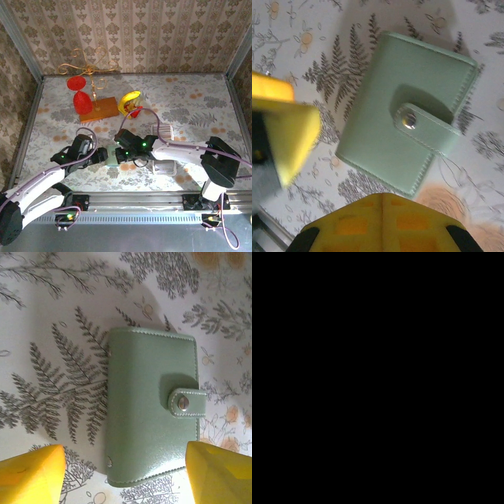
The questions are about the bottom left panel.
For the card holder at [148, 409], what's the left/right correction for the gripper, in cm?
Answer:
1.6 cm right
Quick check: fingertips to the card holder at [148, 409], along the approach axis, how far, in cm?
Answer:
4.6 cm
